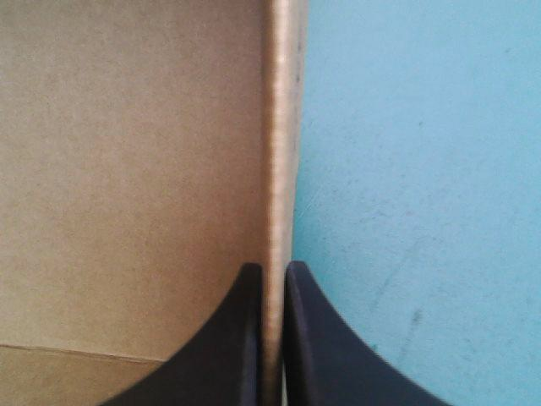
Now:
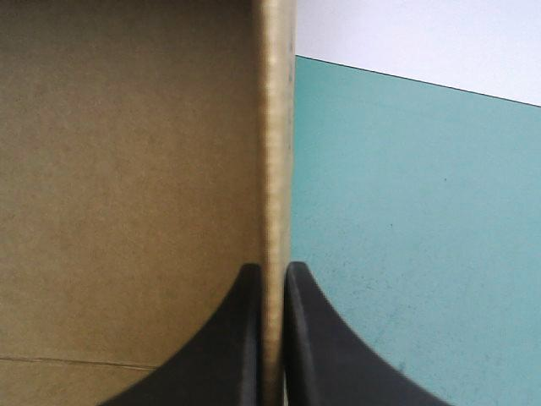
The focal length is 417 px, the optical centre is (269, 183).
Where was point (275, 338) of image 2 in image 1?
moved
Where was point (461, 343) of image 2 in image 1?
[496, 286]
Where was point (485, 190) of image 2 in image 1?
out of view
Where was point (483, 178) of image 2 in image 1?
out of view
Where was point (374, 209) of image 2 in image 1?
[396, 102]
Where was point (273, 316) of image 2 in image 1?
moved
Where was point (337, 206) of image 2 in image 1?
[343, 98]
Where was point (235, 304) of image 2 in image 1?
on the gripper
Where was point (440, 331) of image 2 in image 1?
[472, 271]
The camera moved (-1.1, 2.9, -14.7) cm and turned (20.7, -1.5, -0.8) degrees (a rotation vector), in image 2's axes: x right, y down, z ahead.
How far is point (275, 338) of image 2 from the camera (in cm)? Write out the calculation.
Same point in image 1: it moved, so can't triangulate
Depth by eye ≈ 9.7 cm
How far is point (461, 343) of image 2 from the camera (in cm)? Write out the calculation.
Same point in image 1: (496, 286)
Lens distortion: small
Corrected for the turn = (496, 286) rotated by (-20.7, 1.5, 0.8) degrees = (551, 478)
Shift in y = 478 − 343 = 135 px
Pixels from centre = 478 − 183 = 295 px
Depth = (focal length × move down − pixels from centre × move ahead) ÷ shift = (417 × 2.9 − 295 × (-14.7)) ÷ 135 = (1209.3 − (-4336.5)) ÷ 135 = 5545.8 ÷ 135 = 41.1 cm
